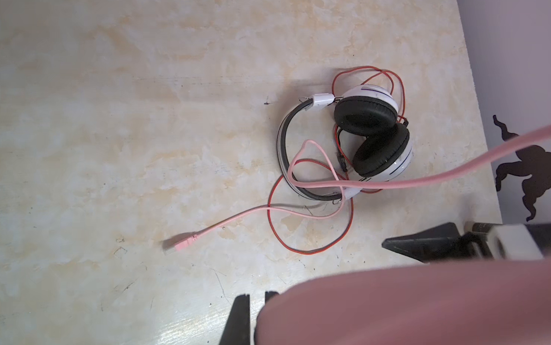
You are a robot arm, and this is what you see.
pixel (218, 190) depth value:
15.1 in
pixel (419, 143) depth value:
22.3 in
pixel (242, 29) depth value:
16.7 in
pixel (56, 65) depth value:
12.1 in
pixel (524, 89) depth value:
25.3 in
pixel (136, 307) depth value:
12.8 in
